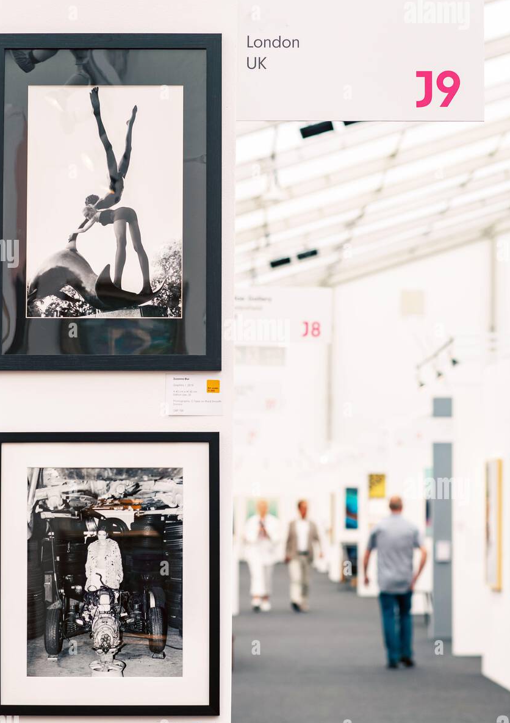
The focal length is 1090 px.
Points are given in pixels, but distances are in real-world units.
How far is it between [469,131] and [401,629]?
7378 mm

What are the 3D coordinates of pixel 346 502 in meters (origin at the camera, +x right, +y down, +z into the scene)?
(1.77, 2.74, 21.22)

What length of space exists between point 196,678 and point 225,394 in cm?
64

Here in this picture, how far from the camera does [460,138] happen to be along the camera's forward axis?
1490 cm

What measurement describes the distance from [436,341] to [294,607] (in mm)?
9178

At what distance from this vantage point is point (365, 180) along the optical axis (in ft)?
52.4

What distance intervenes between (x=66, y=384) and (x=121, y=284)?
0.26m

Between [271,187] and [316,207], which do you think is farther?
[316,207]

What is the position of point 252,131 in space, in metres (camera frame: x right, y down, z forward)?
(-0.03, -2.46, 11.67)

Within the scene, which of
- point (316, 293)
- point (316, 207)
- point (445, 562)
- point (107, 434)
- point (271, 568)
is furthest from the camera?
point (271, 568)

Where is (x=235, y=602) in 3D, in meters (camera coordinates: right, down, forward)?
(-0.29, 3.50, 15.87)

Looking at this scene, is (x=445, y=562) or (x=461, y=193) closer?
(x=445, y=562)

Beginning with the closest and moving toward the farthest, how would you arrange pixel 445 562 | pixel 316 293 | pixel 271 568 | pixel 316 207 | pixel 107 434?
pixel 107 434 < pixel 316 293 < pixel 445 562 < pixel 316 207 < pixel 271 568

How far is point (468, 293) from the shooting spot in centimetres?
2524

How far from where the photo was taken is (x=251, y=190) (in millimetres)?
14363

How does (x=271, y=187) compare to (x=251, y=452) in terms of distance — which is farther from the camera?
(x=251, y=452)

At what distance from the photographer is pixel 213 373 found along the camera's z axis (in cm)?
246

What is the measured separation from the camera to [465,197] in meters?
20.0

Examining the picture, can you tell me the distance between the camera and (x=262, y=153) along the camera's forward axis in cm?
1289

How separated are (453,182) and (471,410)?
285 inches

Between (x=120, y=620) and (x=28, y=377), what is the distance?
0.59m

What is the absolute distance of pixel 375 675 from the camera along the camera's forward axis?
10.0 meters

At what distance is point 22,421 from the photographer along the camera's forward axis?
2.49m
